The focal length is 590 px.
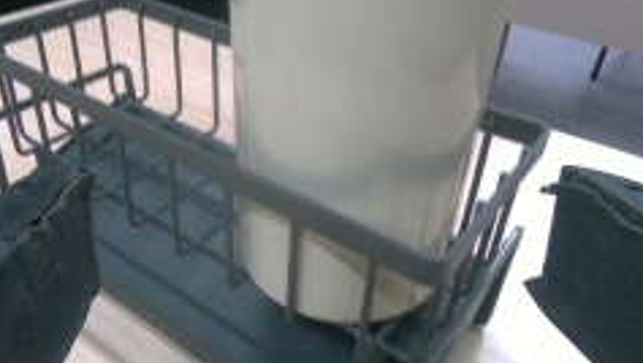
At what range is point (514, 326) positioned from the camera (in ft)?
0.902

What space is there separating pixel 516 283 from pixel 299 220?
167mm

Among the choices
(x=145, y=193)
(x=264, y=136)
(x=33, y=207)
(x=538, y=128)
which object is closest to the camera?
(x=33, y=207)

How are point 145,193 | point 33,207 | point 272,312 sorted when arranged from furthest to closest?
point 145,193 > point 272,312 > point 33,207

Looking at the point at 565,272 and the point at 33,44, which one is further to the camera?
the point at 33,44

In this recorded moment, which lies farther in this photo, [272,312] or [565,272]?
[272,312]

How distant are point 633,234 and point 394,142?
0.083 meters

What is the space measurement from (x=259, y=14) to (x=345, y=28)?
2.5 cm

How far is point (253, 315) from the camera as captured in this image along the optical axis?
24.0 cm

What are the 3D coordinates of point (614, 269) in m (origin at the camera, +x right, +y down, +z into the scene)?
(0.041, 0.012, 0.088)

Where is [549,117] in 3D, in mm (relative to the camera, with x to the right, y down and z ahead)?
(685, -196, 1850)

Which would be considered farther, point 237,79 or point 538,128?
point 538,128

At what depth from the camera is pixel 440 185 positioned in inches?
7.07

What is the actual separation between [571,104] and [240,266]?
6.232 feet

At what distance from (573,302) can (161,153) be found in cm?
13.9

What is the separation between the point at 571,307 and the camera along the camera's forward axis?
97 mm

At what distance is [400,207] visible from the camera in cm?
17.6

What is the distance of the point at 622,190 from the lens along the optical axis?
0.296ft

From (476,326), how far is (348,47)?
172mm

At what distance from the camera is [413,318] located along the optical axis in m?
0.214

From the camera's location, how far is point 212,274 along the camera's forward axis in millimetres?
254

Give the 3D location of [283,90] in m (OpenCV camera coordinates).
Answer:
(-0.011, -0.025, 0.161)

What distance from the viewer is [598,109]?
1.917 metres
